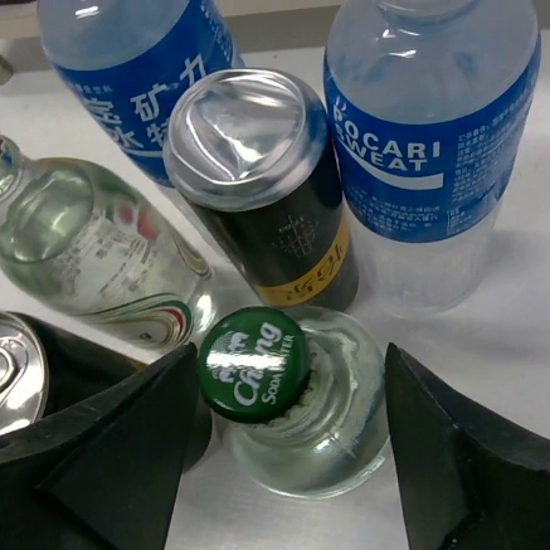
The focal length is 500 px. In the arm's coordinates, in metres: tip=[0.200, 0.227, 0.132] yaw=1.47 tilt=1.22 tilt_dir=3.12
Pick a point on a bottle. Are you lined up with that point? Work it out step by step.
Bottle: pixel (429, 78)
Where the gripper would land, going straight down: (290, 361)
Gap right in the image ~ 0.047 m
Gap up in the image ~ 0.061 m
Image right, in the arm's axes = (cos(yaw), sin(yaw)) = (cos(1.47), sin(1.47)) = (0.101, 0.995)
Image up, in the arm's axes = (-sin(yaw), cos(yaw)) = (-0.995, 0.101)
Move = gap right * image right + gap up * image up = 0.047 * (0.101, 0.995) + 0.061 * (-0.995, 0.101) = (-0.056, 0.053) m
New position = tip + move = (0.200, 0.227) + (-0.056, 0.053) = (0.144, 0.280) m
Distance to move = sqrt((-0.056)**2 + 0.053**2) = 0.077 m
Lined up (within 0.02 m)? 0.077 >= 0.02, so no
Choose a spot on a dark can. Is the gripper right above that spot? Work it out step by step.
Dark can: pixel (251, 160)
Where the gripper would land, going straight down: (290, 361)
Gap right in the image ~ -0.007 m
Gap up in the image ~ 0.059 m
Image right, in the arm's axes = (cos(yaw), sin(yaw)) = (cos(1.47), sin(1.47)) = (0.101, 0.995)
Image up, in the arm's axes = (-sin(yaw), cos(yaw)) = (-0.995, 0.101)
Move = gap right * image right + gap up * image up = -0.007 * (0.101, 0.995) + 0.059 * (-0.995, 0.101) = (-0.059, -0.001) m
New position = tip + move = (0.200, 0.227) + (-0.059, -0.001) = (0.141, 0.226) m
Distance to move = sqrt((-0.059)**2 + (-0.001)**2) = 0.059 m
Lined up (within 0.02 m)? 0.059 >= 0.02, so no
